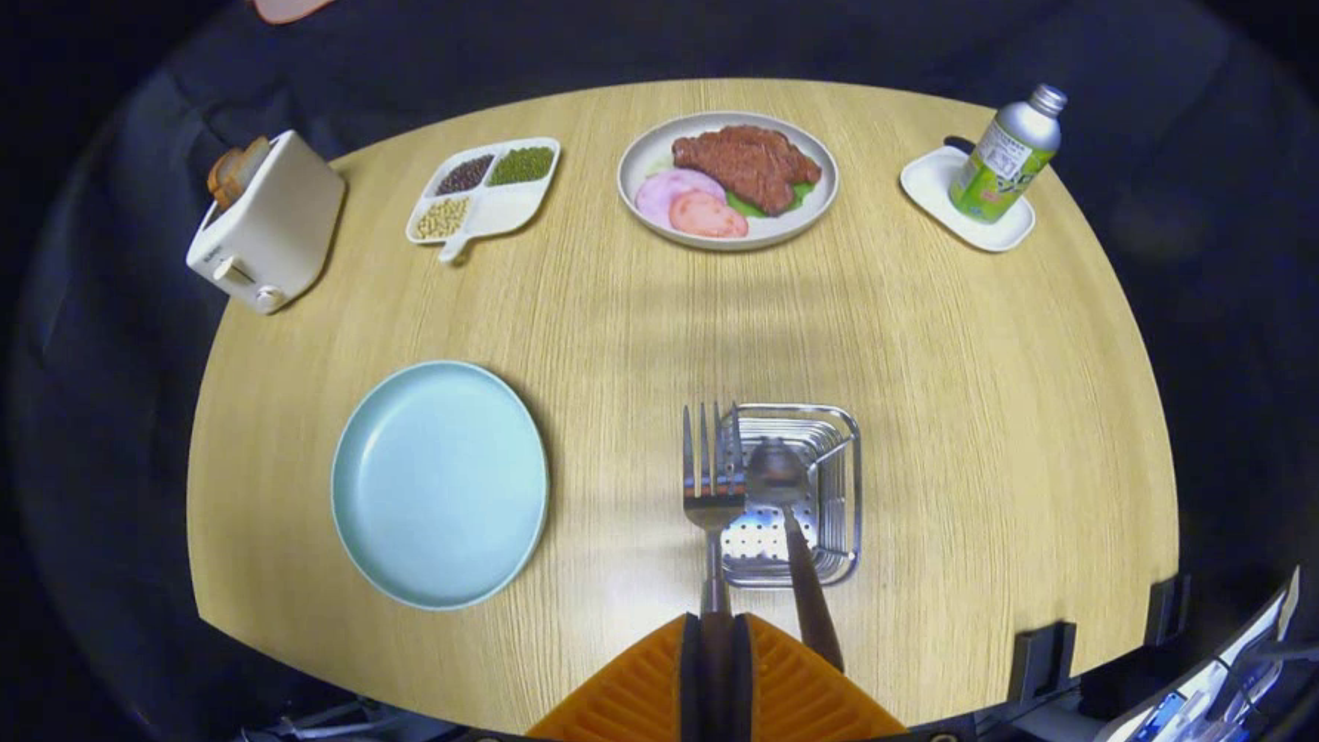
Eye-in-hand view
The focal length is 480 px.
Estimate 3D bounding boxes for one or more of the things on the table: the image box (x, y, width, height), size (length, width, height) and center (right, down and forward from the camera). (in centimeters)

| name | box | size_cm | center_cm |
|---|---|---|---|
| light blue plate | [331, 361, 216, 249] | [21.6, 20.1, 1.9] | [-18.2, 9.0, 33.9] |
| plate of food | [618, 111, 220, 139] | [20.3, 19.1, 3.8] | [5.2, -22.8, 41.9] |
| white divided dish | [618, 111, 220, 139] | [20.8, 20.0, 2.8] | [5.8, -22.9, 42.4] |

